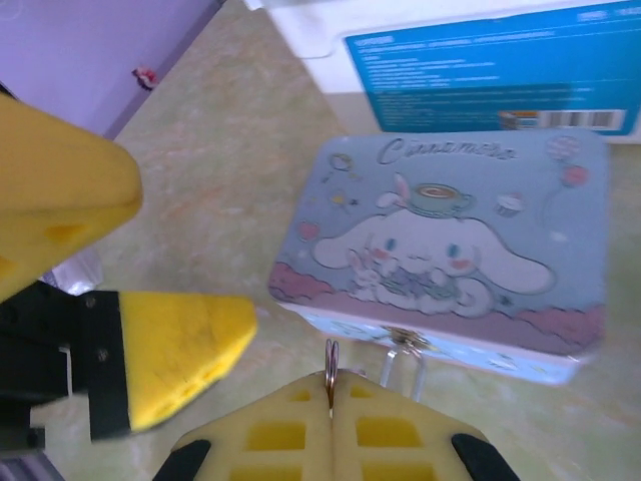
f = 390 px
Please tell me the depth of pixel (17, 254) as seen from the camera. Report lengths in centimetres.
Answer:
Close to 6.2 centimetres.
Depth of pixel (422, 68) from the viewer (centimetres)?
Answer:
Somewhere near 27.0 centimetres.
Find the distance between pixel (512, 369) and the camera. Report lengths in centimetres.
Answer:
The camera is 21.5 centimetres from pixel (512, 369).
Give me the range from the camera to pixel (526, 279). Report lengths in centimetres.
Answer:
Pixel (526, 279) sits about 18.6 centimetres away.
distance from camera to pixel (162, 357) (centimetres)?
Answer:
Around 15.7 centimetres.
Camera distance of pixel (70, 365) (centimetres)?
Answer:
Around 16.0 centimetres.
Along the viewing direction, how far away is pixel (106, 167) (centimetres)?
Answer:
Maybe 7.0 centimetres.
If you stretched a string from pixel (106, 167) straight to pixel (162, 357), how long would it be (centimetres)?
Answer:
roughly 10.9 centimetres
